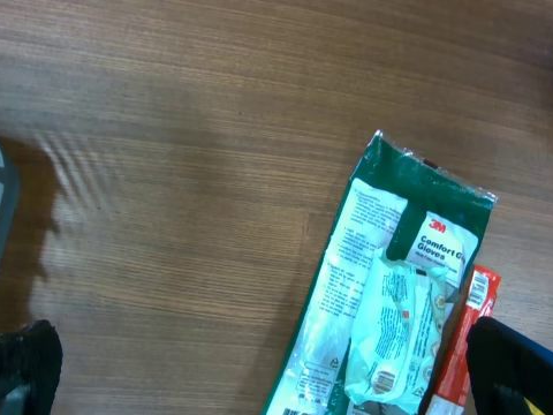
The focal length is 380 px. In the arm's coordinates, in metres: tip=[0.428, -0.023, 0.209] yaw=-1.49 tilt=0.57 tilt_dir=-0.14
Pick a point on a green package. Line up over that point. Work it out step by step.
Green package: at (414, 213)
Spot straight below the gripper: (233, 274)
Error right in the image ≈ 0.155 m
Error up in the image ≈ 0.054 m
Image right, in the arm's axes = (cos(yaw), sin(yaw)) = (cos(-1.49), sin(-1.49)) = (0.081, -0.997)
Image up, in the arm's axes = (-sin(yaw), cos(yaw)) = (0.997, 0.081)
Move = error right * image right + error up * image up = 0.155 * (0.081, -0.997) + 0.054 * (0.997, 0.081) = (0.066, -0.150) m
Target = tip + move = (0.428, -0.023) + (0.066, -0.150) = (0.494, -0.173) m
Length of the move = sqrt(0.066^2 + (-0.150)^2) = 0.164 m
Lined up before moving (within 0.02 m)? 0.164 >= 0.02, so no
